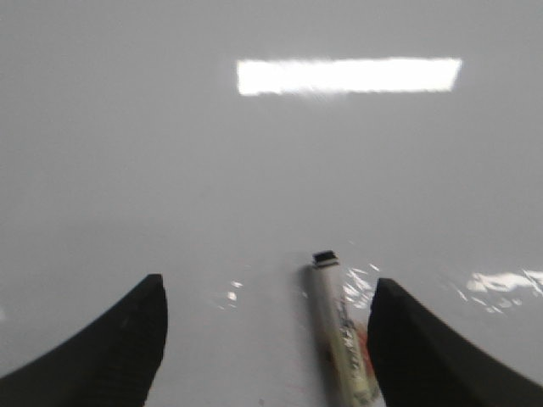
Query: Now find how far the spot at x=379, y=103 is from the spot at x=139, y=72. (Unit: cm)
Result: It comes to 16.7 centimeters.
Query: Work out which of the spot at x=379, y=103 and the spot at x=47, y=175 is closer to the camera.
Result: The spot at x=47, y=175 is closer to the camera.
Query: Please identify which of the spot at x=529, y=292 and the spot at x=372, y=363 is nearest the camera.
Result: Should be the spot at x=372, y=363.
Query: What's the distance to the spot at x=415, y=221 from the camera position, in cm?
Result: The camera is 28.4 centimeters from the spot at x=415, y=221.
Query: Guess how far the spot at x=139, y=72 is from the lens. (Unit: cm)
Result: It's 28.0 centimeters away.
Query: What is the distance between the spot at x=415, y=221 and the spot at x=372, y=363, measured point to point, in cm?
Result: 18.7 centimeters
